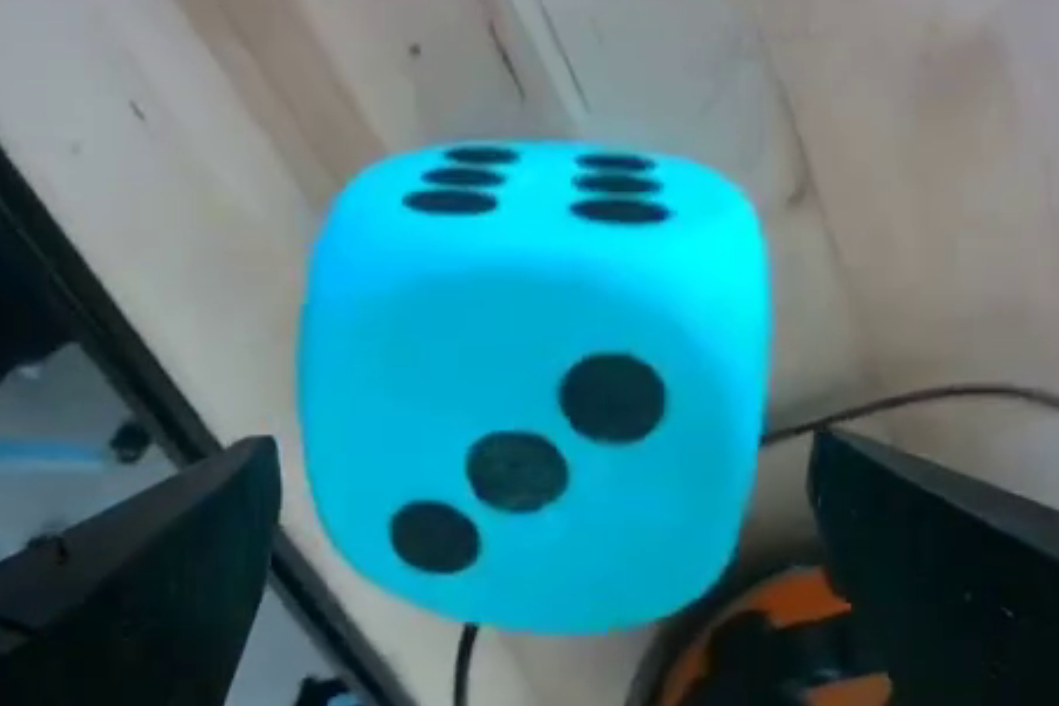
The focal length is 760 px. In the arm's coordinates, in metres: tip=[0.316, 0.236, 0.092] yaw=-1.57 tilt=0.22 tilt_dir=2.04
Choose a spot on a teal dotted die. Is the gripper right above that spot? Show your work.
Teal dotted die: at (531, 386)
Where the gripper would land: (578, 416)
Error right in the picture ≈ -0.008 m
Error up in the picture ≈ 0.005 m
Picture right, in the arm's axes = (cos(yaw), sin(yaw)) = (cos(-1.57), sin(-1.57)) = (0.001, -1.000)
Picture up, in the arm's axes = (-sin(yaw), cos(yaw)) = (1.000, 0.001)
Move = error right * picture right + error up * picture up = -0.008 * (0.001, -1.000) + 0.005 * (1.000, 0.001) = (0.005, 0.008) m
Goal = tip + move = (0.316, 0.236) + (0.005, 0.008) = (0.321, 0.244) m
Distance to move = sqrt(0.005^2 + 0.008^2) = 0.009 m
Lined up (within 0.02 m)? 0.009 < 0.02, so yes
